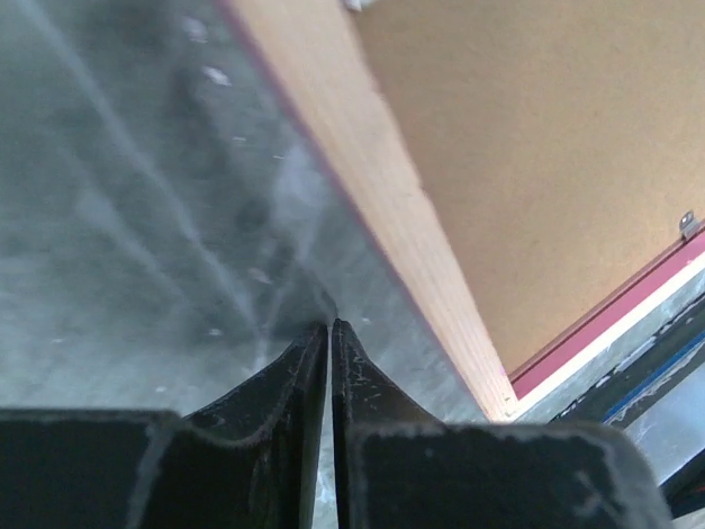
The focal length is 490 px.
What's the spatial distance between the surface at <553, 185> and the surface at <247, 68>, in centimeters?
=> About 11.5 cm.
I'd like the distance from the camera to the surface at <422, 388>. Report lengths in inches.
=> About 8.0 in.
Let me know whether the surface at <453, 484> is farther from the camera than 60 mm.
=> No.
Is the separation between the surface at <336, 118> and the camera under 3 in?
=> No.
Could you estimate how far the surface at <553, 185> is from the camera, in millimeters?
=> About 167 mm.
